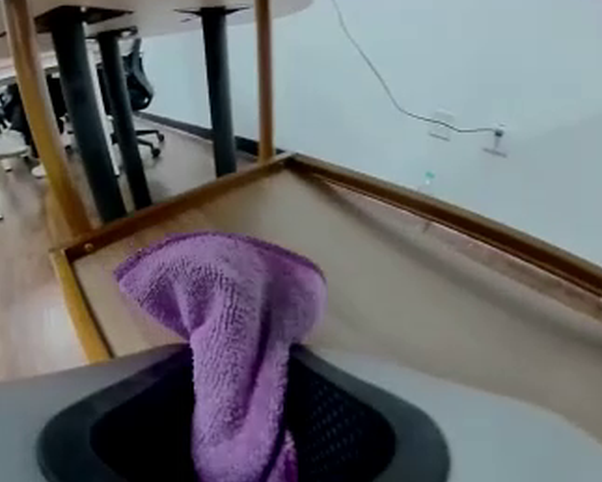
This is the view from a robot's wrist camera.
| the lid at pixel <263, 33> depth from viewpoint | lid not visible |
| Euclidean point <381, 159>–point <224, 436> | 1179 millimetres |
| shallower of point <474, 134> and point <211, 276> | point <211, 276> |
